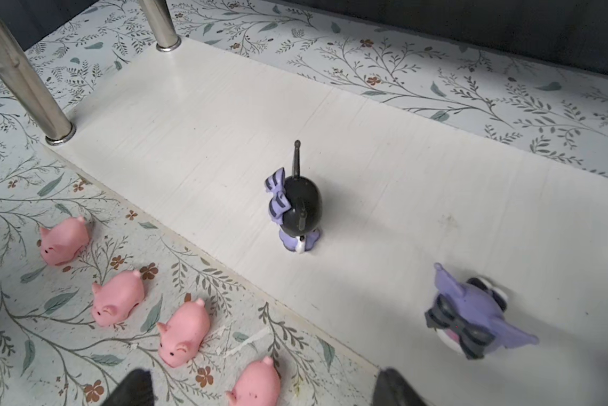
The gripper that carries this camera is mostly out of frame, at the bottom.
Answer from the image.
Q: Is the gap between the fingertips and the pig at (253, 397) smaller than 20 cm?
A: Yep
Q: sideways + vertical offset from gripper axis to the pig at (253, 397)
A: Left: 0.5 cm, then down: 14.3 cm
